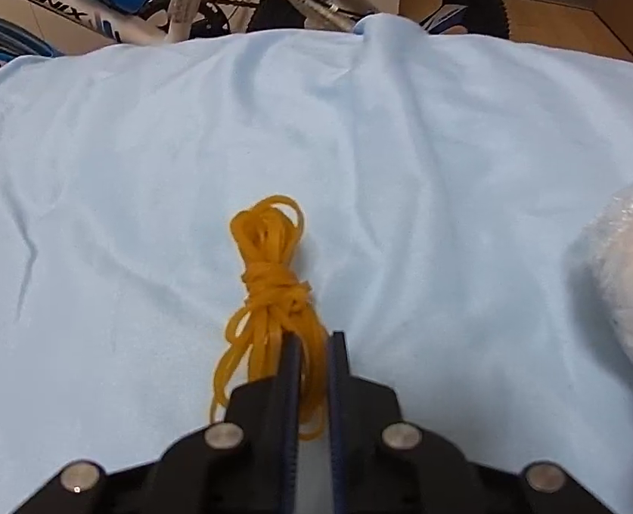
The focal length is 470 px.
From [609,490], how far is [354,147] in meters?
0.167

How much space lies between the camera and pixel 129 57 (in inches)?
9.71

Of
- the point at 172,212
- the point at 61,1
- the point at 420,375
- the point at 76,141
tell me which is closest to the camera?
the point at 420,375

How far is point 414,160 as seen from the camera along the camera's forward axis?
18.4 centimetres

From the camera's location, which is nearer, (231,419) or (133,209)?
(231,419)

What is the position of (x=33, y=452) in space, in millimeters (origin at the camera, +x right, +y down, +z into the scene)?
(-97, 69, 129)

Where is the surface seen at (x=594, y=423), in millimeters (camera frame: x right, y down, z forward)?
(94, 58, 130)

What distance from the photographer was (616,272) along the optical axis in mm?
130

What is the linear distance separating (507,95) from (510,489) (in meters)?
0.203

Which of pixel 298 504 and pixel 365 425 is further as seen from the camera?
pixel 298 504

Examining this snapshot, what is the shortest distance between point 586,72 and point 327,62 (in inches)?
6.36

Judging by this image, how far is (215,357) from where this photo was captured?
0.149 meters

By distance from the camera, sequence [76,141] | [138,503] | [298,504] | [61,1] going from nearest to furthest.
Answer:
[138,503] < [298,504] < [76,141] < [61,1]

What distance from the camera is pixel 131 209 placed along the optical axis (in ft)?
0.599

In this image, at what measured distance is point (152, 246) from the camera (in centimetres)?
17.3

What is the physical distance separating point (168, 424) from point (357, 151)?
0.425 ft

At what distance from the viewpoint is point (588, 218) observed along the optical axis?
0.569 ft

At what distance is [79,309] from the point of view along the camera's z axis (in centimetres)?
15.9

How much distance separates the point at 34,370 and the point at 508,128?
0.228 metres

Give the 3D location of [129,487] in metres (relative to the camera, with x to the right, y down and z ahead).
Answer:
(-0.033, 0.042, 0.071)

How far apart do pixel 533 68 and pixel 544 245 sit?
12.9cm

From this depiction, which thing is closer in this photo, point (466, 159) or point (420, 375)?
point (420, 375)

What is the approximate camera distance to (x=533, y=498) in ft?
0.201
